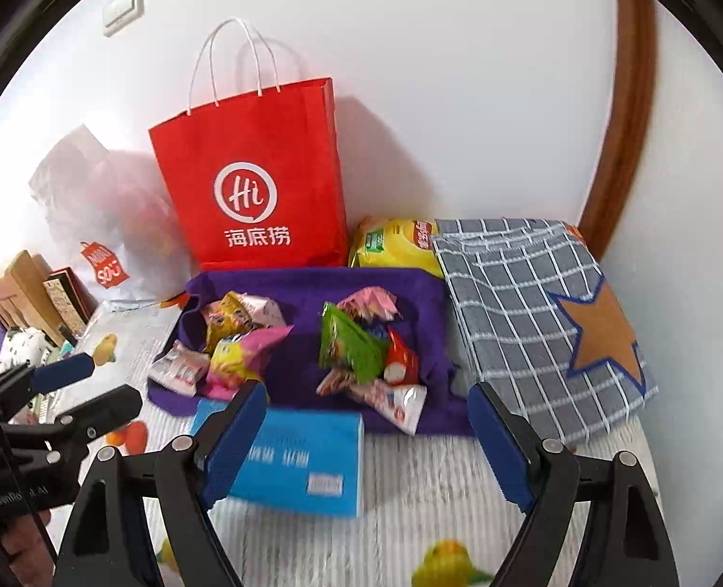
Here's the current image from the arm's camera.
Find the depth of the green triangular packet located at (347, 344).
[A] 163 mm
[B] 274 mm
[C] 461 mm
B
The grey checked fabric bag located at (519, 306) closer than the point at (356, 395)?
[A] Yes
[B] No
B
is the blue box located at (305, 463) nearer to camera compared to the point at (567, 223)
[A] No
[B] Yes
B
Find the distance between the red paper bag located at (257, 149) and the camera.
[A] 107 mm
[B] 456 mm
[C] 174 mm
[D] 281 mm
D
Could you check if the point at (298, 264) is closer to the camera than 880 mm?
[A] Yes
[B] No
A
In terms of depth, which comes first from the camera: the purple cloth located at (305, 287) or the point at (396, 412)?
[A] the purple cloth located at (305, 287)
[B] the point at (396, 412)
B
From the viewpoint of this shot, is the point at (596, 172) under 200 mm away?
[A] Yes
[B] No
B
